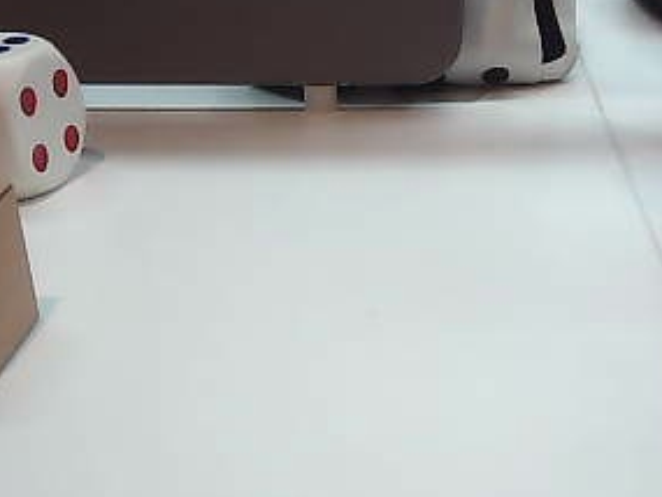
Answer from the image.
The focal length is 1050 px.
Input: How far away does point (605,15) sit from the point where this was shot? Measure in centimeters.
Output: ~101.6 centimeters
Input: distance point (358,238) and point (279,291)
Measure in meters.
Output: ~0.073 meters
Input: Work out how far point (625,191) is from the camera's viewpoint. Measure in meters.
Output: ~0.614 meters
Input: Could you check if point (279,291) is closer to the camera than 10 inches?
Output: no
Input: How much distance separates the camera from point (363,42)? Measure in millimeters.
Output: ~744 millimeters
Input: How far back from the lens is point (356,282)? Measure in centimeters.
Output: ~51.9 centimeters
